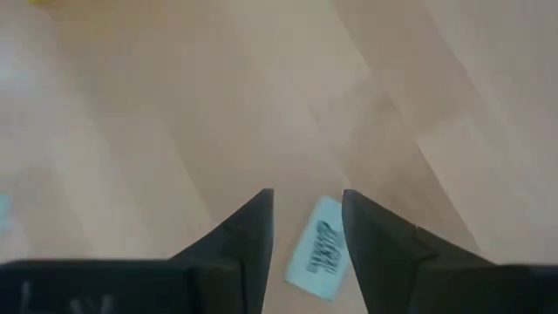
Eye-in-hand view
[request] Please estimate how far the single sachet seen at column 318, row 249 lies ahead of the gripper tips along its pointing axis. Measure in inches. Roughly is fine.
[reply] 2 in.
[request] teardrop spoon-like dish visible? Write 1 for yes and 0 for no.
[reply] 0
